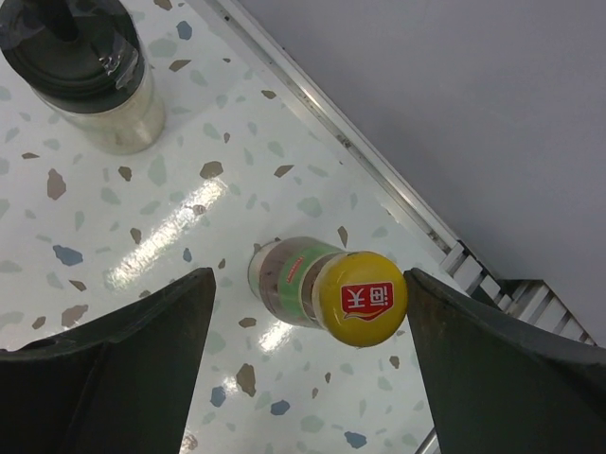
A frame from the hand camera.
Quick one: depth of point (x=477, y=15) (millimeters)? 213
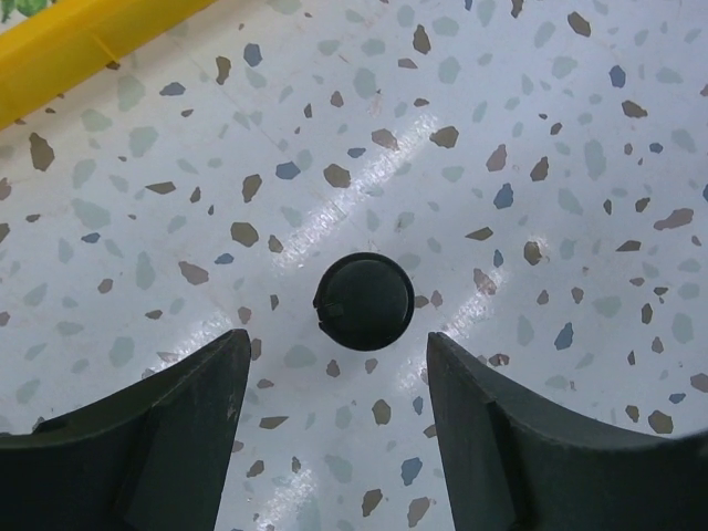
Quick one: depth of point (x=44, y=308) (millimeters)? 267
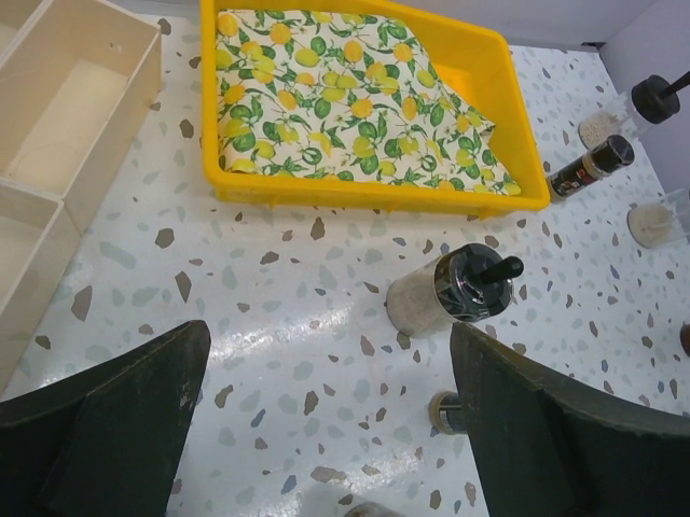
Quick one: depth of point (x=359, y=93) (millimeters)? 435
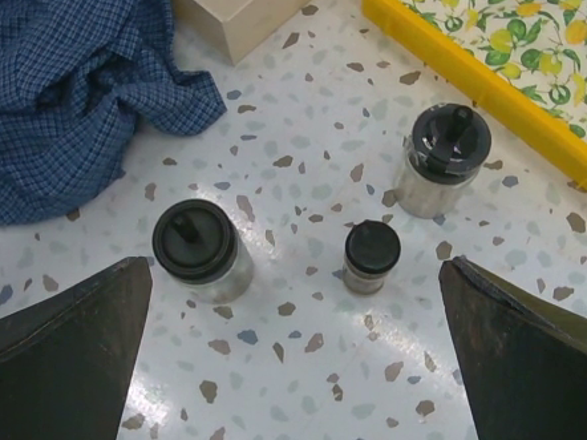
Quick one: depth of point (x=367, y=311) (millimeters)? 474
